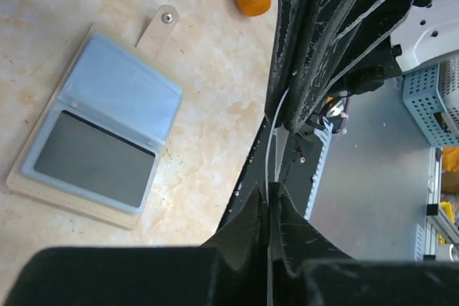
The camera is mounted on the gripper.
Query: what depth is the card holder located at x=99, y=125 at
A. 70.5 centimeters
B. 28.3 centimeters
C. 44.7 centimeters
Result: B. 28.3 centimeters
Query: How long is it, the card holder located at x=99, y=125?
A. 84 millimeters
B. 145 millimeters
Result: B. 145 millimeters
